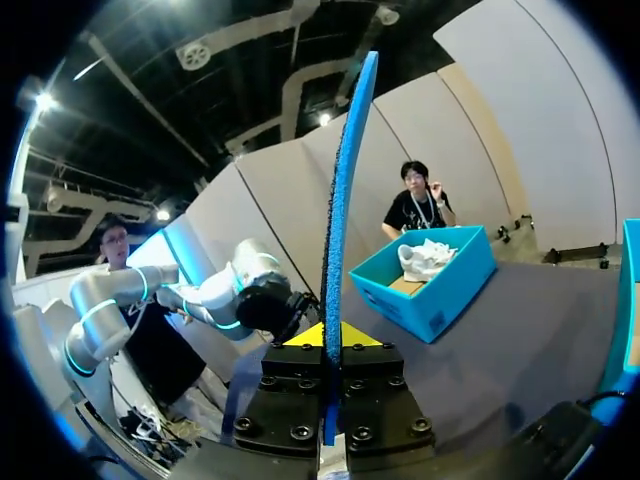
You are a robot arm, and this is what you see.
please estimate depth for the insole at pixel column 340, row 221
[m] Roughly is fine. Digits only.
0.09
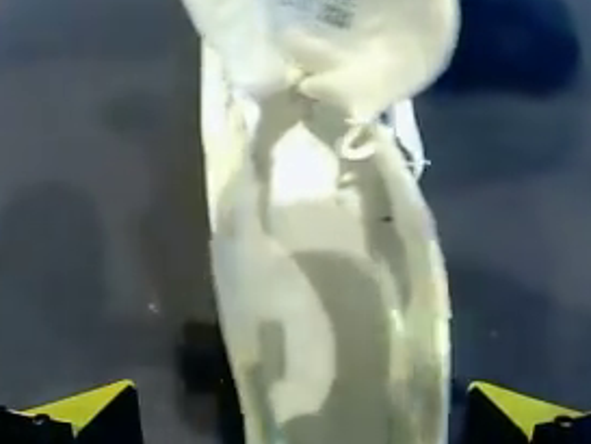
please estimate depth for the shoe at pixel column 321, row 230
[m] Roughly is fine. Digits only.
0.23
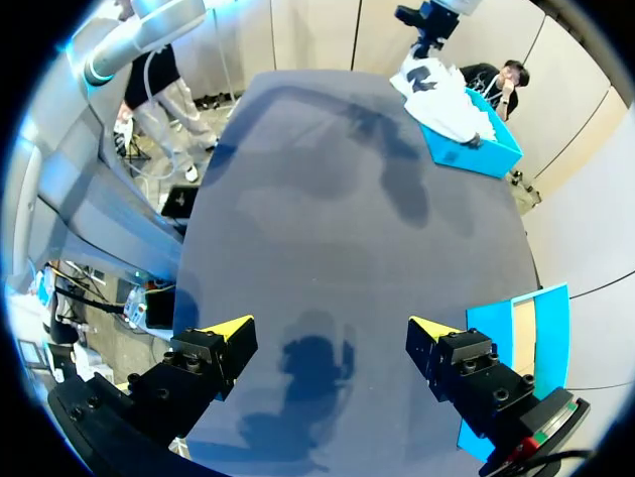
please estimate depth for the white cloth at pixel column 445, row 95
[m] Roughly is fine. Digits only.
0.25
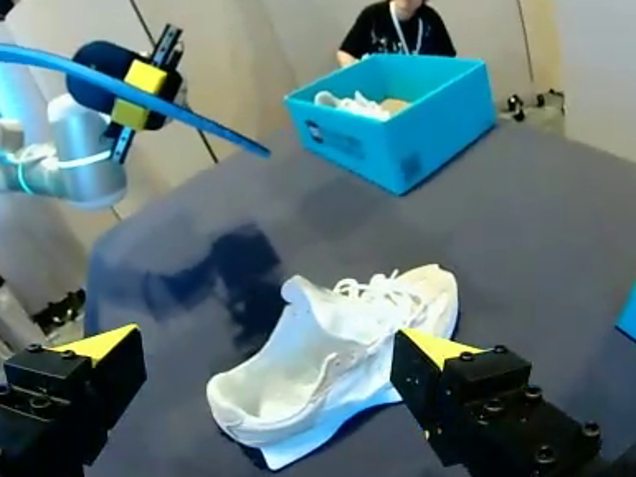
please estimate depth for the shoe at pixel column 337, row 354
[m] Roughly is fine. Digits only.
0.27
